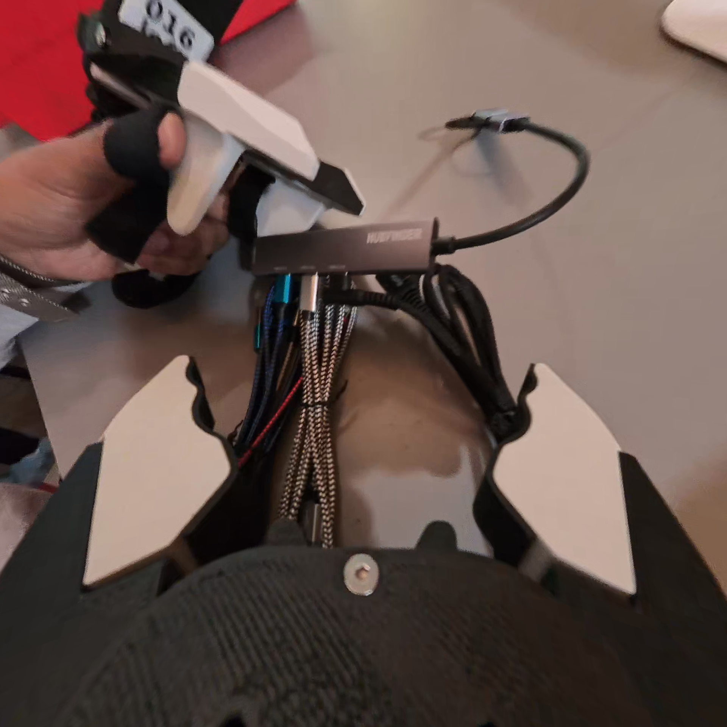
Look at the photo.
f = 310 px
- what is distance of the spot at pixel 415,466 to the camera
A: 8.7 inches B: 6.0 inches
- B
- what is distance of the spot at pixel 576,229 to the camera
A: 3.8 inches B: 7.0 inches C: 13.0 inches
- B
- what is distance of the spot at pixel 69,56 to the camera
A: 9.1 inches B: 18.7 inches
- A
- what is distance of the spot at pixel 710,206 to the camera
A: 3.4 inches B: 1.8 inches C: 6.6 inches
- C
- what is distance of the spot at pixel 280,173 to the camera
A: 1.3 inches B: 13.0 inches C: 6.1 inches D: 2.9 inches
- C
